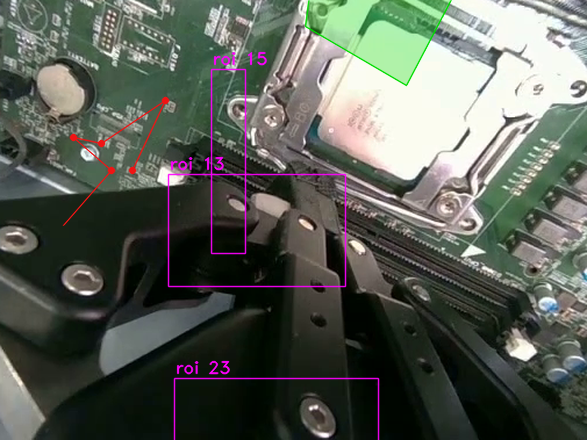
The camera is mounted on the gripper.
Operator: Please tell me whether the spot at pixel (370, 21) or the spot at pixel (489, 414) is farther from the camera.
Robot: My answer is the spot at pixel (370, 21).
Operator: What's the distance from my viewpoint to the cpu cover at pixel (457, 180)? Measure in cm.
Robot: I'd estimate 16.3 centimetres.
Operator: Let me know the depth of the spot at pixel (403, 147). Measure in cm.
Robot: About 15.6 centimetres.
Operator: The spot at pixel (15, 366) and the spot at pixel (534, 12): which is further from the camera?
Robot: The spot at pixel (534, 12), I'd say.
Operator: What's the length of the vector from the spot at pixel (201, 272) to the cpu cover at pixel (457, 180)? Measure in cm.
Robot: I'd say 10.0 centimetres.
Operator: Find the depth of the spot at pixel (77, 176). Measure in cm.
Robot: Approximately 19.7 centimetres.
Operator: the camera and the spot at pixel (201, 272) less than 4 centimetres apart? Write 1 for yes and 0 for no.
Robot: 0
